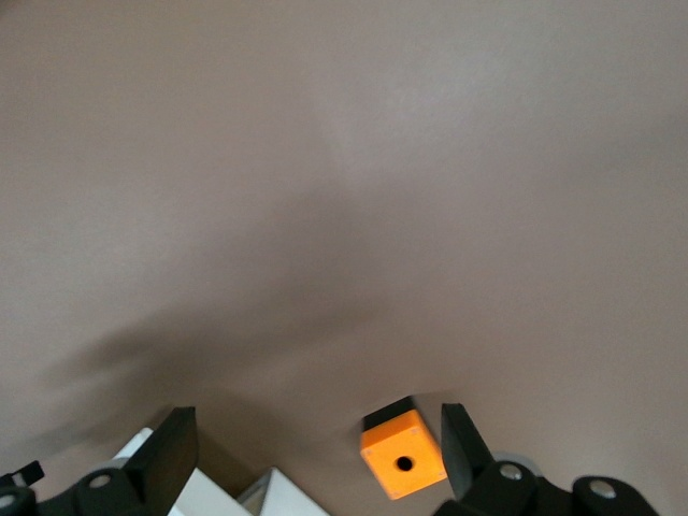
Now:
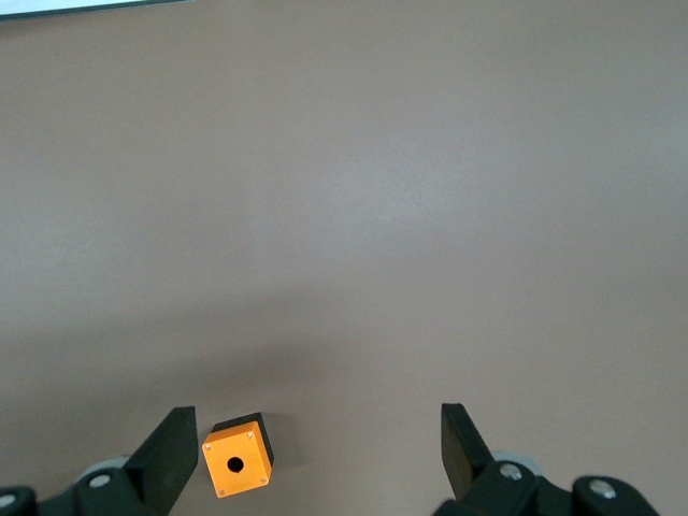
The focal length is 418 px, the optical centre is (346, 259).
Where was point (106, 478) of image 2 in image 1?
on the gripper
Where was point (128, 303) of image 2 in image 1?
[228, 311]
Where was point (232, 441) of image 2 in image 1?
[395, 440]
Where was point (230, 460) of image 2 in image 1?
[398, 461]
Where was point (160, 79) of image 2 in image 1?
[176, 19]
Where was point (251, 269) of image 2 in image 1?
[359, 236]
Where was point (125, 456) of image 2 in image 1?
[276, 468]
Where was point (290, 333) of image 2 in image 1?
[427, 301]
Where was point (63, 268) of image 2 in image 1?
[146, 289]
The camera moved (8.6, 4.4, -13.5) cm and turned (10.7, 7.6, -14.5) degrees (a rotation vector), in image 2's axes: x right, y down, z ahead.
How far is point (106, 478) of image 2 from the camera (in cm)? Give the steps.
In image 1: it moves with the camera, so can't triangulate
Depth ≈ 10.4 cm
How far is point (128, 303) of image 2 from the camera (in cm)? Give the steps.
In image 1: (228, 311)
Lens distortion: small
Corrected for the turn = (228, 311) rotated by (-10.7, -7.6, 14.5) degrees = (140, 355)
Parallax in y = 355 − 303 = 52 px
Pixels from centre = 355 − 259 = 96 px
Depth = (focal length × move down − pixels from centre × move ahead) ÷ parallax = (418 × 4.4 − 96 × (-13.5)) ÷ 52 = (1839.2 − (-1296)) ÷ 52 = 3135.2 ÷ 52 = 60.3 cm
